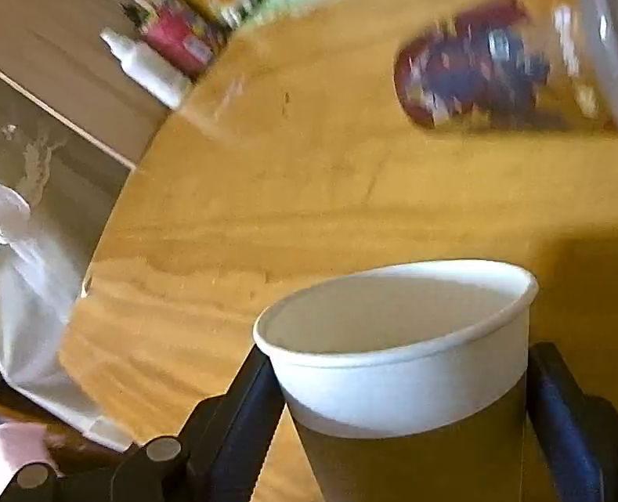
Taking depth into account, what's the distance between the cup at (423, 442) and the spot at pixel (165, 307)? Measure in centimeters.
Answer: 31.7
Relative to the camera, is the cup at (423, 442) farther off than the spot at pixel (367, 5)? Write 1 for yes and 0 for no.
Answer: 0
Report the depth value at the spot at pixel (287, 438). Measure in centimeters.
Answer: 23.5
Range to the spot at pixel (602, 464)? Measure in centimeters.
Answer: 6.3
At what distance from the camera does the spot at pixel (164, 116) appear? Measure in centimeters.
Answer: 58.6
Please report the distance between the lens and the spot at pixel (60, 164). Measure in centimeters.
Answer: 57.1
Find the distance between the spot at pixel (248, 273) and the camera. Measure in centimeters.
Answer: 31.2
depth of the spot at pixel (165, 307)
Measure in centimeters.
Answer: 37.0
